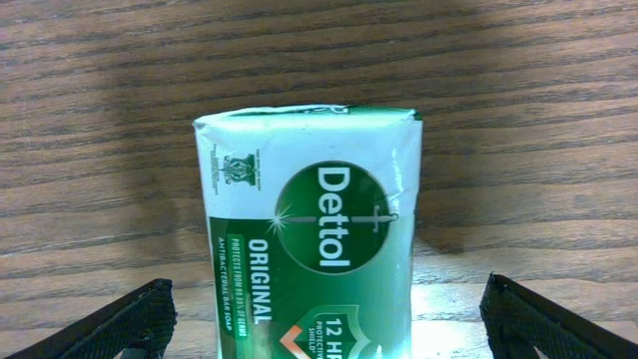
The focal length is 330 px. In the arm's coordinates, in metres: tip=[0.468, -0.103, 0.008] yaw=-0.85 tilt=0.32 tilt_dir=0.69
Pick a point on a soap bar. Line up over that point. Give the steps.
Soap bar: pixel (309, 168)
Where the gripper would land: (318, 294)
Gap right in the picture ≈ -0.003 m
Gap up in the picture ≈ 0.039 m
Picture right, in the arm's axes = (cos(yaw), sin(yaw)) = (cos(-0.85), sin(-0.85)) = (0.660, -0.751)
Picture up, in the arm's axes = (-sin(yaw), cos(yaw)) = (0.751, 0.660)
Move = gap right * picture right + gap up * picture up = -0.003 * (0.660, -0.751) + 0.039 * (0.751, 0.660) = (0.027, 0.028) m
Target = tip + move = (0.468, -0.103) + (0.027, 0.028) = (0.495, -0.075) m
Distance to move = sqrt(0.027^2 + 0.028^2) = 0.039 m
Lined up already (within 0.02 m)? 0.039 >= 0.02, so no
